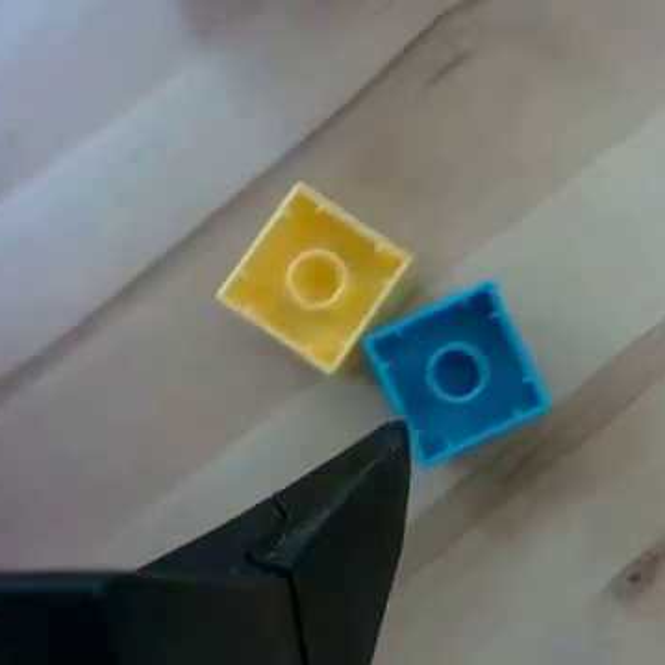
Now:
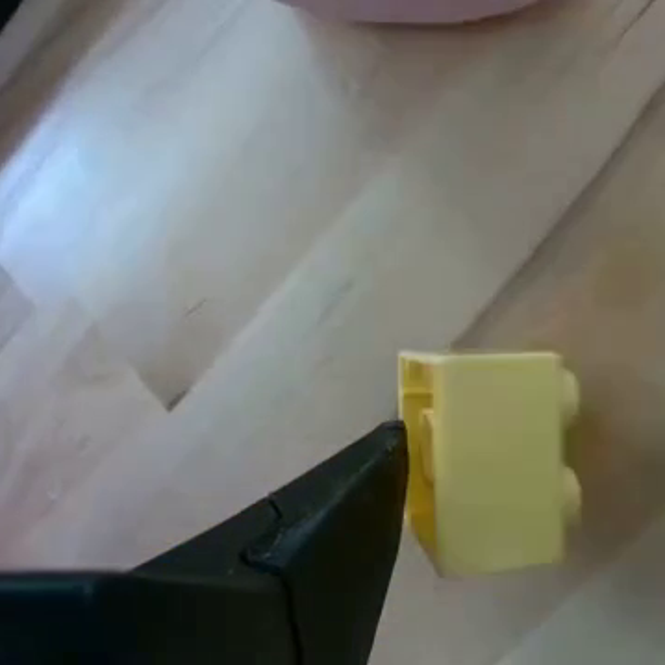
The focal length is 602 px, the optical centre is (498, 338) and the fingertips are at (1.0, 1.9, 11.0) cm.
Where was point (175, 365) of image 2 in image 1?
out of view
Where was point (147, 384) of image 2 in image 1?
out of view
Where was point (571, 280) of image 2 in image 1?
[328, 165]
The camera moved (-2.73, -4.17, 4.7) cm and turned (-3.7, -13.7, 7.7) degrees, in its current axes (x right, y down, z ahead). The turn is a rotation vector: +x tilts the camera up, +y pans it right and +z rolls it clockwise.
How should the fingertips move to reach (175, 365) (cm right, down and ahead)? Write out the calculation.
In image 1: out of view, so can't triangulate
Estimated depth ≈ 13.5 cm
Right of the camera = (x − centre x) × depth ÷ focal length = (175 − 498) × 13.5 ÷ 602 = -7.2 cm
Down from the camera = (y − centre y) × depth ÷ focal length = (365 − 338) × 13.5 ÷ 602 = 0.6 cm
From the fingertips = (right, down, depth) − fingertips = (-7.2, 0.6, 13.5) − (1.0, 1.9, 11.0) = (-8.2, -1.3, 2.5) cm
Would closing now pinch that exact spot? no
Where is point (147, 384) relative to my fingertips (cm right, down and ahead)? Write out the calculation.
In image 1: out of view, so can't triangulate
Estimated depth ≈ 13.6 cm
Right of the camera = (x − centre x) × depth ÷ focal length = (147 − 498) × 13.6 ÷ 602 = -7.9 cm
Down from the camera = (y − centre y) × depth ÷ focal length = (384 − 338) × 13.6 ÷ 602 = 1.0 cm
From the fingertips = (right, down, depth) − fingertips = (-7.9, 1.0, 13.6) − (1.0, 1.9, 11.0) = (-8.9, -0.9, 2.6) cm
Would closing now pinch that exact spot? no
